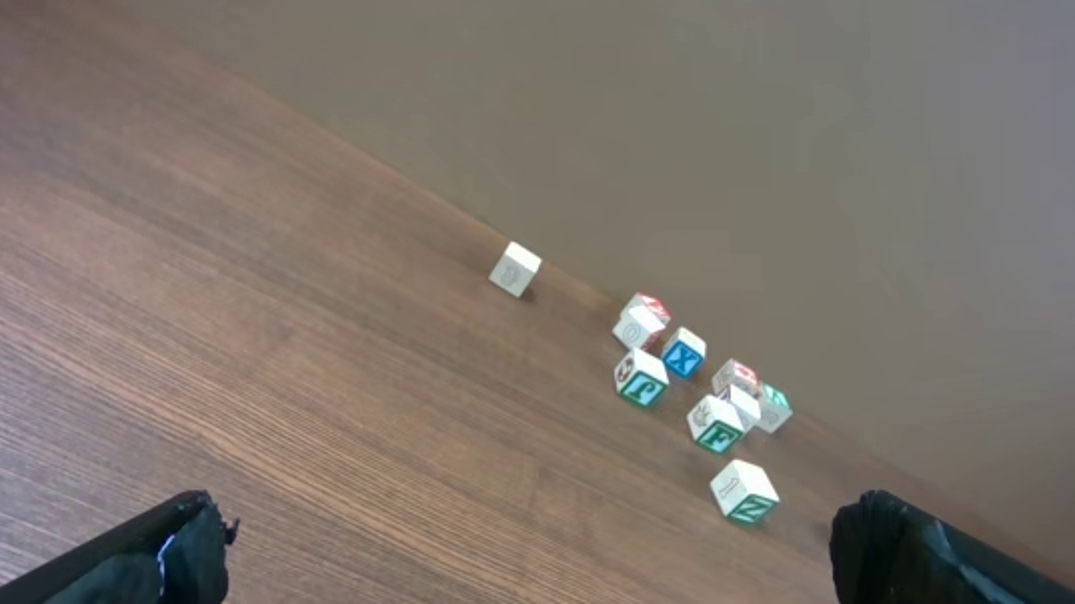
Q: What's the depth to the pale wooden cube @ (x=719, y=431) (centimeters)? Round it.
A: 52 centimeters
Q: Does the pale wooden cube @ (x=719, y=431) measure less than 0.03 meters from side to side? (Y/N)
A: N
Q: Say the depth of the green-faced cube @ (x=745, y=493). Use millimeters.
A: 451 millimeters
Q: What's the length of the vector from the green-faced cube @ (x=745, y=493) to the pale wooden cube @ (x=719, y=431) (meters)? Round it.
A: 0.07 meters
